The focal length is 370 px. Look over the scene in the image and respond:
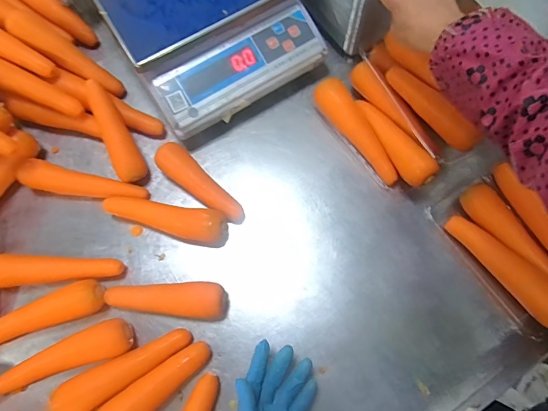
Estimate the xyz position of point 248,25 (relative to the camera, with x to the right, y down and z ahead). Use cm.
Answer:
(-3.9, -27.8, 57.5)

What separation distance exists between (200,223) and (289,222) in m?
0.133

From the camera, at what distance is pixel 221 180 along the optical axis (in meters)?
0.588

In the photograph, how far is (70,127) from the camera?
0.593 m

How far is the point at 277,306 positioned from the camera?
0.521m

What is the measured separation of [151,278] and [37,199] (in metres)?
0.232

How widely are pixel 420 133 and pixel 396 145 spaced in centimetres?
3.9

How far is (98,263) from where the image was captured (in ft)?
1.716

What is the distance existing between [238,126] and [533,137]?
1.348 feet

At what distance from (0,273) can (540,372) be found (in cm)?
153.2

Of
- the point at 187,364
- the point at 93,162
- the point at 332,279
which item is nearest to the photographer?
the point at 187,364

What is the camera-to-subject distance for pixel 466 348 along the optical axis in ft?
1.632

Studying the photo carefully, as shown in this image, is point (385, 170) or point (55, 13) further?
point (55, 13)

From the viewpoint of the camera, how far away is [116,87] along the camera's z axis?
617mm

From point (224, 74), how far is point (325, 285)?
351 millimetres

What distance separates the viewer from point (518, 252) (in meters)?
0.501

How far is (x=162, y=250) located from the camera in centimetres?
54.9

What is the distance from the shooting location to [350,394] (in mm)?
487

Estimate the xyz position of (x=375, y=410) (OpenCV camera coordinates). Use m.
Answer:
(0.132, 0.266, 0.484)

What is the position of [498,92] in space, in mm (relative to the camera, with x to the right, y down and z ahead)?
(217, -109, 361)

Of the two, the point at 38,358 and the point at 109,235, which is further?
the point at 109,235

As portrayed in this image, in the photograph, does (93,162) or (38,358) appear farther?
(93,162)

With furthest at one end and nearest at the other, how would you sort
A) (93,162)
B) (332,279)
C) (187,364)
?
1. (93,162)
2. (332,279)
3. (187,364)
